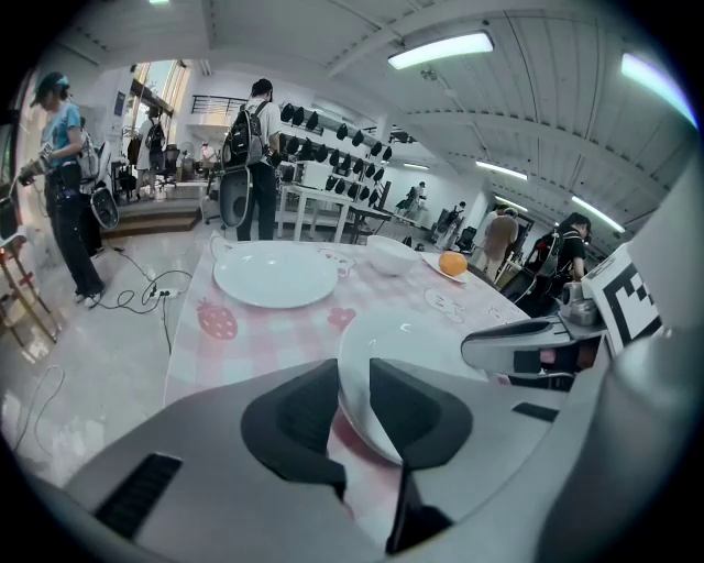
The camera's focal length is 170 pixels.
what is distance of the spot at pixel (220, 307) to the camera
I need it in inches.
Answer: 5.0 in
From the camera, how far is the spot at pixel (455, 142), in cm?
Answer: 302.0 cm
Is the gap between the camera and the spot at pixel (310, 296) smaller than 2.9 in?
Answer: No
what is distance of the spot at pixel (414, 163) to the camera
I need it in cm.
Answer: 515.1 cm
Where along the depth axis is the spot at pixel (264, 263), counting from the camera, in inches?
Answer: 8.1 in
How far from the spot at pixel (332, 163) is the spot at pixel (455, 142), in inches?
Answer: 132.4 in
